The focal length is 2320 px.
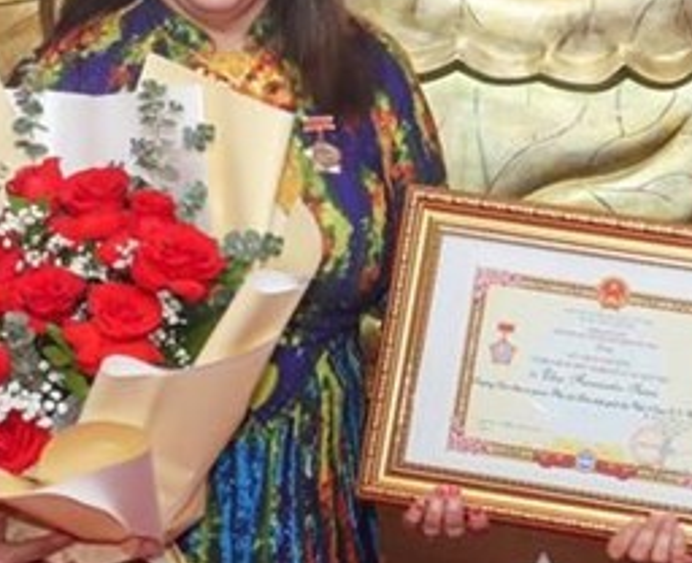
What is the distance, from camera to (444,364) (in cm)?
216

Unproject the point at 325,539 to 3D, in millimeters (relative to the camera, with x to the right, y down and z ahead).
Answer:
(-18, 229, 2085)

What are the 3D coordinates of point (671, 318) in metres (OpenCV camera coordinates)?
(0.30, 0.03, 2.14)

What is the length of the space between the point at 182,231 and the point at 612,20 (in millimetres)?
1407

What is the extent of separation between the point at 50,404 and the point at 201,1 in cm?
42

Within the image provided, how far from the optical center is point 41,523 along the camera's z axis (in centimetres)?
184

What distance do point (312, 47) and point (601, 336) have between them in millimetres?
379

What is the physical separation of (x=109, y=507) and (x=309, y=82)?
1.58 ft

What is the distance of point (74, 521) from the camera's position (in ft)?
6.01

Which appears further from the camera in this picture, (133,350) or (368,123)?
(368,123)

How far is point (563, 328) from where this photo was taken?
216 cm

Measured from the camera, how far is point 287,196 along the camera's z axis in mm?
2023

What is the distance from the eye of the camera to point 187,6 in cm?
208

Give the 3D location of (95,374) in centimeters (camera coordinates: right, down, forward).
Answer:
(-19, 7, 180)

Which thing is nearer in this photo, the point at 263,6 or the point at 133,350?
the point at 133,350

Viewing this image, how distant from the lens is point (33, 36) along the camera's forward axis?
317 cm

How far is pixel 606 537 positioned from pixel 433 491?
0.16 metres

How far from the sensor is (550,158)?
123 inches

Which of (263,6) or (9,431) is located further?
(263,6)

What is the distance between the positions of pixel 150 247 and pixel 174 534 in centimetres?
27

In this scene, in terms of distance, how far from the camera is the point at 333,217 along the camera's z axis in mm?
2069
